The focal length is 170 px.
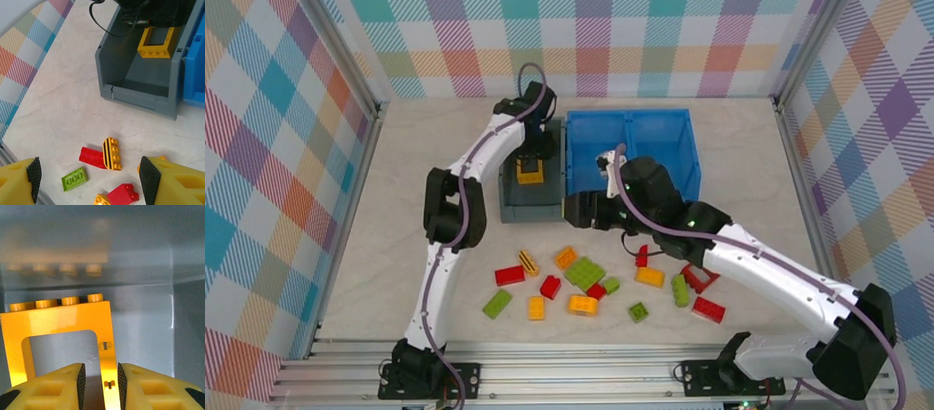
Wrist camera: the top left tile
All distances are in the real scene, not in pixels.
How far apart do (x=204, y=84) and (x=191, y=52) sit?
0.343 feet

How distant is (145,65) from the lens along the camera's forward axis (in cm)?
38.8

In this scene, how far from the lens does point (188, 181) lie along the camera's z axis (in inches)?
2.89

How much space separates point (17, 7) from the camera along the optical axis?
153 millimetres

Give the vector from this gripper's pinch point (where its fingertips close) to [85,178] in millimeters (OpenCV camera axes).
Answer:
(-29, 126, 261)

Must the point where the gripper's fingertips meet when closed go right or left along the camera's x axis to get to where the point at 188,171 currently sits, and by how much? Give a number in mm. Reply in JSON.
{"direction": "right", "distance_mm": 43}

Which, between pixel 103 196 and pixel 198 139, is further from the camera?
pixel 103 196

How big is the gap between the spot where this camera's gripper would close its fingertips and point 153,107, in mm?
224

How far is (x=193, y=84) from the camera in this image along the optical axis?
0.246 metres

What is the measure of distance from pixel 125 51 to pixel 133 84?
2.96 inches

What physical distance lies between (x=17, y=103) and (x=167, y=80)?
1.885 feet

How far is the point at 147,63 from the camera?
387mm

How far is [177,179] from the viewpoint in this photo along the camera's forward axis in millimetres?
71

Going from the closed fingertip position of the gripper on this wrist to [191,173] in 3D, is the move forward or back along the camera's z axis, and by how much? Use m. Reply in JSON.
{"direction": "back", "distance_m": 0.019}

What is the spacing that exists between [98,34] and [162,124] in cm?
33.9

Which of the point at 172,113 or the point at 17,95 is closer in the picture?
the point at 172,113

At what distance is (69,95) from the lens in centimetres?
48.7

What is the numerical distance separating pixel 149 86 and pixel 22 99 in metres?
0.531

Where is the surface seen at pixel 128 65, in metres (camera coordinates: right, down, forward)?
(0.060, -0.085, 0.398)

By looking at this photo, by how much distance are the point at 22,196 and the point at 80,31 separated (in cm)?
58.6

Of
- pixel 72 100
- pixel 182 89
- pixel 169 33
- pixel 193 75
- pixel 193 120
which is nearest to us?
pixel 193 75

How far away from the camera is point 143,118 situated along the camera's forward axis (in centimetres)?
34.8

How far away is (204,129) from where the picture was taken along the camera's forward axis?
29.0 cm

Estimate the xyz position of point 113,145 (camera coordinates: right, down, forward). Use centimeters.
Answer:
(2.1, 8.5, 33.7)

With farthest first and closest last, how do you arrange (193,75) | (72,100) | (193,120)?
(72,100), (193,120), (193,75)

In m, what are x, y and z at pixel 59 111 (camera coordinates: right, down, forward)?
(-0.126, 0.026, 0.484)
